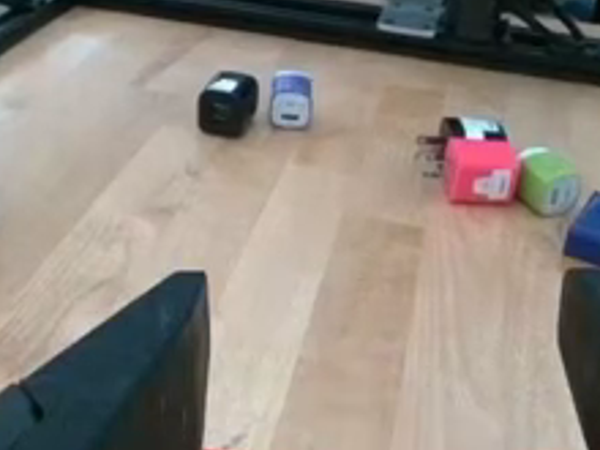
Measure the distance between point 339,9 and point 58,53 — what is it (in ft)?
0.841

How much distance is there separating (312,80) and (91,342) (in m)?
0.626

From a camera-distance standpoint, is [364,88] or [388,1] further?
[388,1]

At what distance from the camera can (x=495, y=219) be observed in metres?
0.535

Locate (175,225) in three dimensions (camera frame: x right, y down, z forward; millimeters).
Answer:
(-70, -1, 498)

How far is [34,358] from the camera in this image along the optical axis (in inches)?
15.60

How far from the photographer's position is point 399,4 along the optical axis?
80.7 cm

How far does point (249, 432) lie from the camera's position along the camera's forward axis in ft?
1.217

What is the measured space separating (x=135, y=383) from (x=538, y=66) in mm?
716

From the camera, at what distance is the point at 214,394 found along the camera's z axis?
0.388m

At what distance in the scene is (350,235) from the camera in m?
0.506

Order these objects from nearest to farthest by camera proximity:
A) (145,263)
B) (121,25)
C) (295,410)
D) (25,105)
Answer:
(295,410), (145,263), (25,105), (121,25)

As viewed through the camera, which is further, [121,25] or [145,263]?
[121,25]

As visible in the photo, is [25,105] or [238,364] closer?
[238,364]

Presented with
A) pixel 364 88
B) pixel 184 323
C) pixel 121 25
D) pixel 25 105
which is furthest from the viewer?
pixel 121 25

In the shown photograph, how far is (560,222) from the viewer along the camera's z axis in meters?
0.539

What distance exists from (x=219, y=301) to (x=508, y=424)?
0.148 m

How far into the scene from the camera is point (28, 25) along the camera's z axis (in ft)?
2.373

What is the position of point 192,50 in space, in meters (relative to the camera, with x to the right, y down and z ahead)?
(-0.090, -0.146, 0.727)

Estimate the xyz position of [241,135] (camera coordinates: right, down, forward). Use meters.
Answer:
(-0.040, -0.062, 0.600)

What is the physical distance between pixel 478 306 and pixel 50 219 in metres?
0.237

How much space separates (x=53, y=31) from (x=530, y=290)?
0.467 metres

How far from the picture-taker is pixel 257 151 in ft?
1.923
